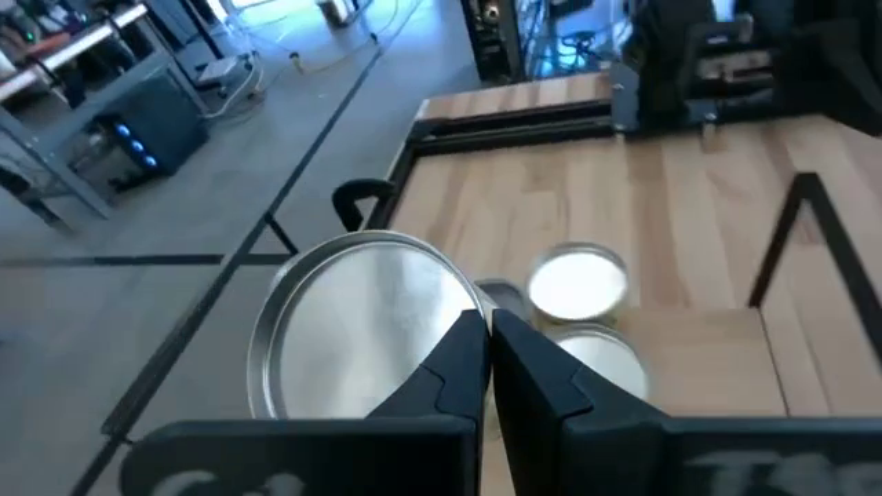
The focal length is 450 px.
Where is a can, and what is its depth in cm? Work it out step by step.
Location: (576, 281)
Edges: (526, 286), (627, 282)
Apparent size = sqrt((627 - 526)**2 + (286 - 282)**2) = 101 px
Real size ~ 6.4 cm
Depth = focal length * real size / apparent size = 450 * 6.4 / 101 = 28.5 cm
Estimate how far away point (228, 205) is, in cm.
241.2
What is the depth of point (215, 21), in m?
3.800
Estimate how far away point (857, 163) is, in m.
0.470
